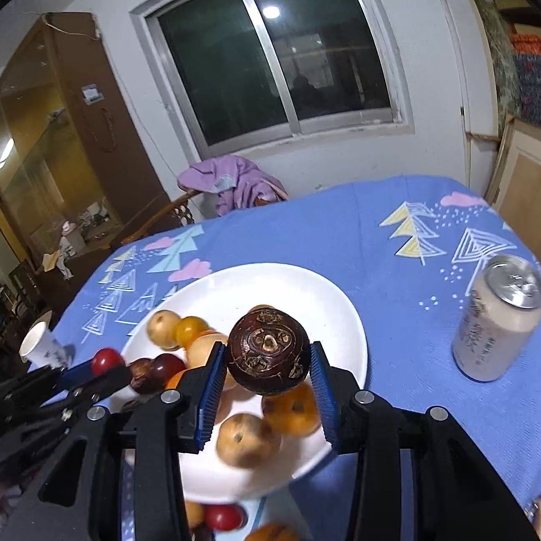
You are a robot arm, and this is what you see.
How far does the camera sit from the purple cloth located at x=238, y=181 (millimetres)?
954 mm.
How far does the camera sit from the dark fruit located at x=268, y=352 (millimetres)?
111 mm.
How far does the camera sit from the white plate located at x=224, y=295 (millimetres)?
312 mm.
Set the gripper width for the dark fruit located at x=268, y=352: how wide is it (millimetres)?
39 mm.
How far would I have to move to get from the purple cloth located at x=238, y=181 to the dark fruit located at x=268, y=352 in a straight line (millimetres)?
957 mm.
